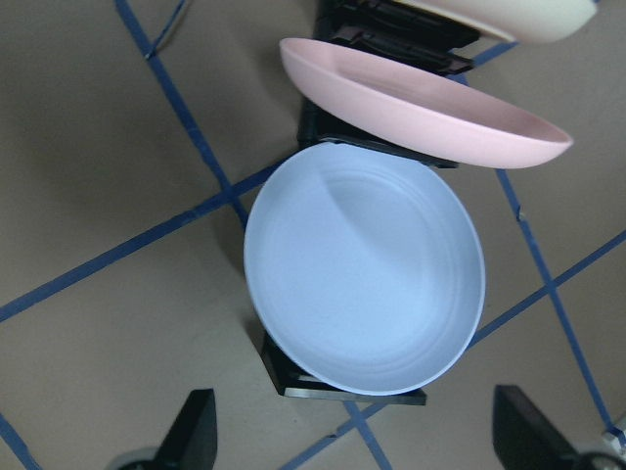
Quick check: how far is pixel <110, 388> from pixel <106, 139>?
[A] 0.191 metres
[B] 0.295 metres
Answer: A
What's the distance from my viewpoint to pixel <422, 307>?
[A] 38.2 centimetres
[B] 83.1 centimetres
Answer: A
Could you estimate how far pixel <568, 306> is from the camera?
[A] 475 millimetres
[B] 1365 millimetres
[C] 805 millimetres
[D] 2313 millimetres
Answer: A
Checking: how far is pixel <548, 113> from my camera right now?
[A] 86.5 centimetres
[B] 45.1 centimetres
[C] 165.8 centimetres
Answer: B
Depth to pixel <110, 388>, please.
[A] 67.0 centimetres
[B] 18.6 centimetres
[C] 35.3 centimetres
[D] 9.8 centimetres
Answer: C
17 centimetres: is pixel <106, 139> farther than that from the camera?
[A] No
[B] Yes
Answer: B
